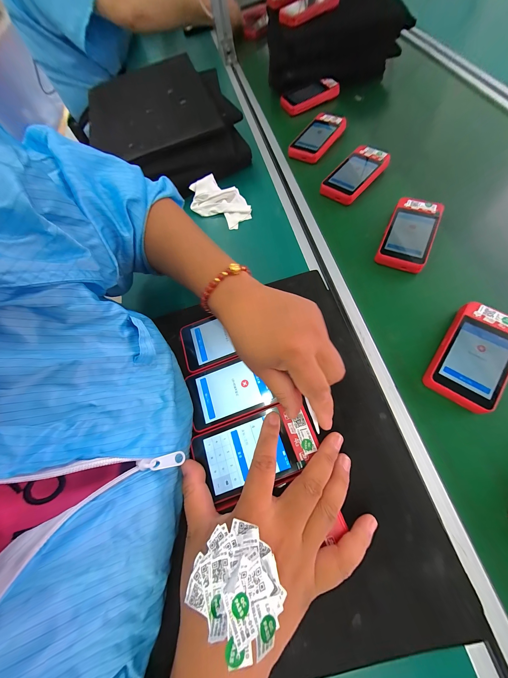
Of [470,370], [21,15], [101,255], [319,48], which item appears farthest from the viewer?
[21,15]

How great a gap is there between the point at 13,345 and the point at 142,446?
107 millimetres

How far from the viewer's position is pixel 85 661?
0.431 feet

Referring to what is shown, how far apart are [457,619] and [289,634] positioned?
129 millimetres

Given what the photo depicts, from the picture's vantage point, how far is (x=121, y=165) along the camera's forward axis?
22.2cm

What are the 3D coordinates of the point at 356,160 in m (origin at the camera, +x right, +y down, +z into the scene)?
(0.178, -0.311, 0.384)

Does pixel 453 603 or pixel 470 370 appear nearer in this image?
pixel 453 603

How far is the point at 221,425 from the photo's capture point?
22.3 centimetres

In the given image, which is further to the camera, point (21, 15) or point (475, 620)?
point (21, 15)

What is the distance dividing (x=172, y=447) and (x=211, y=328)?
166 mm

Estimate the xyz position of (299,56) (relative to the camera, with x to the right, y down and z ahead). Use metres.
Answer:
(0.102, -0.635, 0.496)

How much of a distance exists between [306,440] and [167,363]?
149 millimetres

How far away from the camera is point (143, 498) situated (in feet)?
0.54

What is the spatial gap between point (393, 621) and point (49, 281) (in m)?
0.35

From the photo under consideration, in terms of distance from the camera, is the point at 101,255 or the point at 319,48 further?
the point at 319,48

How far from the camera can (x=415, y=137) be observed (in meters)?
1.16

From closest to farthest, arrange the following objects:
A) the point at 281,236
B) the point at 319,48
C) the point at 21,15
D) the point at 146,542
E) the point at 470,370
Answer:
the point at 146,542
the point at 470,370
the point at 281,236
the point at 319,48
the point at 21,15

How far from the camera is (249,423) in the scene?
0.22m

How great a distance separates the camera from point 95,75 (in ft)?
2.56

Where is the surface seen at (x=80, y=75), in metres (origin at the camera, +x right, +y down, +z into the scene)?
(-0.611, -0.929, 0.777)

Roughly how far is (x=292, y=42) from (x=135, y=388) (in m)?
0.78

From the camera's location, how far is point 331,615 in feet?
0.57

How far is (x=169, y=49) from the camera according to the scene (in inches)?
29.94
